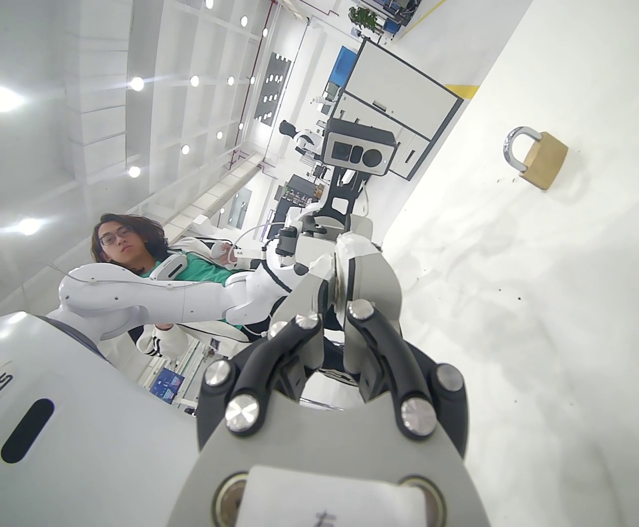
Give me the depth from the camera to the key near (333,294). Its depth is about 0.118 m.
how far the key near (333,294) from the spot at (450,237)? ~0.279 m
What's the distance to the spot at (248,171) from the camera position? 5.784 m, roughly.
